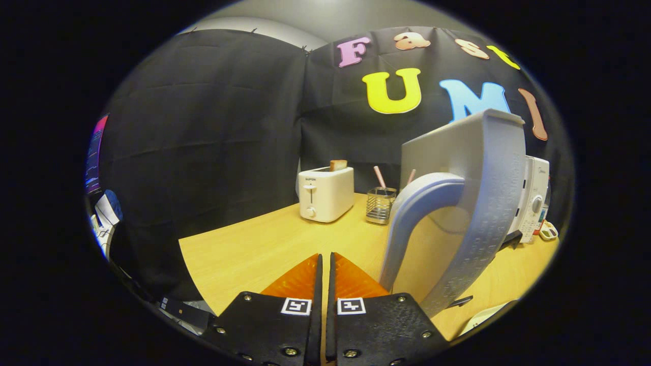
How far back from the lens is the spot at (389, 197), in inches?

It's roughly 16.6 in from the lens.

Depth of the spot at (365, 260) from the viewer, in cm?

It's about 29.7 cm away.

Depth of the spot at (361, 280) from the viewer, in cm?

The depth is 9.5 cm.

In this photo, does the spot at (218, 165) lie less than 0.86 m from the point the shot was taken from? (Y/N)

Y

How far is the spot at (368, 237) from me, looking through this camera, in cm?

38.7 cm.

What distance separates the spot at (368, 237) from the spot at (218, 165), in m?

~0.722 m

